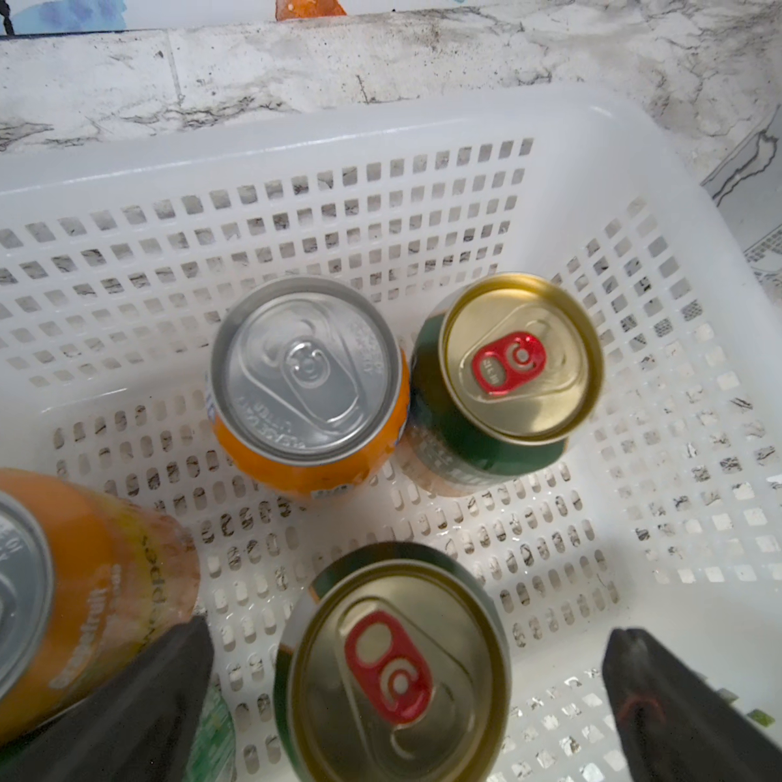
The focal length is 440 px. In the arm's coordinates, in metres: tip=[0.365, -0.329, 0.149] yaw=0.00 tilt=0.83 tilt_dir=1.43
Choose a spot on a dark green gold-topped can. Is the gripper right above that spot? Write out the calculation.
Dark green gold-topped can: at (395, 669)
Where the gripper would land: (396, 636)
Offset right in the image ≈ -0.001 m
Offset up in the image ≈ -0.007 m
Image right, in the arm's axes = (cos(yaw), sin(yaw)) = (cos(0.00), sin(0.00)) = (1.000, 0.000)
Image up, in the arm's axes = (-sin(yaw), cos(yaw)) = (0.000, 1.000)
Move = offset right × image right + offset up × image up = -0.001 × (1.000, 0.000) + (-0.007) × (0.000, 1.000) = (-0.001, -0.007) m
Target = tip + move = (0.365, -0.329) + (-0.001, -0.007) = (0.364, -0.336) m
Distance to move = √((-0.001)² + (-0.007)²) = 0.007 m
Lined up (within 0.02 m)? 0.007 < 0.02, so yes
